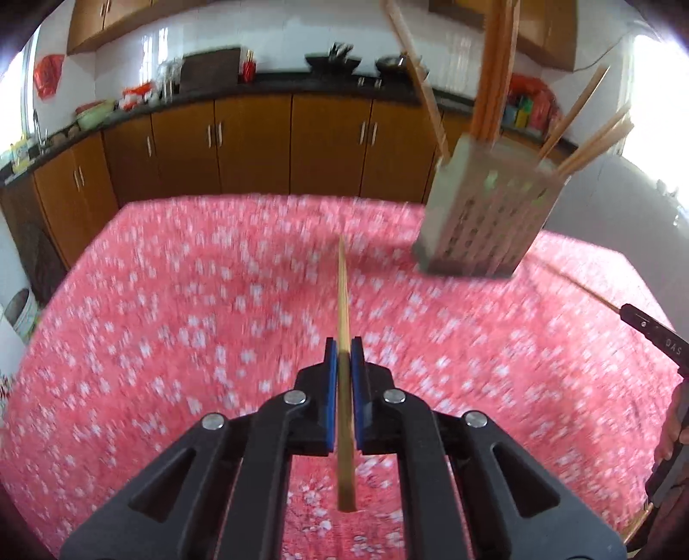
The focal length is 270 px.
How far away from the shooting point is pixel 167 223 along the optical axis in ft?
0.94

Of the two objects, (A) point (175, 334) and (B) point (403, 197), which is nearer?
(A) point (175, 334)

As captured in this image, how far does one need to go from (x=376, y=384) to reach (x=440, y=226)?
18.3cm

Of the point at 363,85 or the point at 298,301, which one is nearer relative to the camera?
the point at 298,301

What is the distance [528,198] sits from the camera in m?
0.20

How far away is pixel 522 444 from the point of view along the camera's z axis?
0.14m

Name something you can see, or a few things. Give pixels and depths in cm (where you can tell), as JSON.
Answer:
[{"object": "wooden chopstick", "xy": [343, 297]}, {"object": "red floral tablecloth", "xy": [172, 328], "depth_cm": 18.2}, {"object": "grey perforated utensil holder", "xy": [487, 216], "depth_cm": 21.4}]

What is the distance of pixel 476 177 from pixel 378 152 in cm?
119.3

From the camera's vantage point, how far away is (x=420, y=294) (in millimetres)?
243

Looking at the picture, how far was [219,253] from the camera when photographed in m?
0.26

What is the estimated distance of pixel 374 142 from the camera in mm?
1190

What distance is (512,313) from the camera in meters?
0.23

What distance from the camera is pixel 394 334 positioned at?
20.7 cm

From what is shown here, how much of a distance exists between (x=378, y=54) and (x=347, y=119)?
29.57 inches

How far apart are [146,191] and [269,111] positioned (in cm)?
85.2

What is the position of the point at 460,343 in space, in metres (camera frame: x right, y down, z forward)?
(0.099, 0.052, 0.204)

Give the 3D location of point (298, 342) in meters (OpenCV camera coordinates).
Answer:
(-0.034, 0.045, 0.191)

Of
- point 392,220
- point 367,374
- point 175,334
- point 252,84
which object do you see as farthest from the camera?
point 252,84
